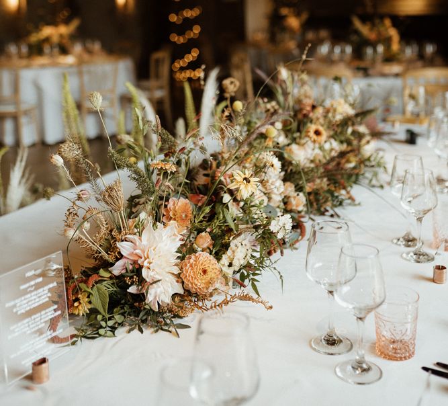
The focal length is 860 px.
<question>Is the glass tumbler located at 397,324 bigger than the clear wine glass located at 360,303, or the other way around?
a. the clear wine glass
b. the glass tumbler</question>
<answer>a.</answer>
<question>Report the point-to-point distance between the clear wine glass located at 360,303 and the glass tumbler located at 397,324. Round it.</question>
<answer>0.1 meters</answer>
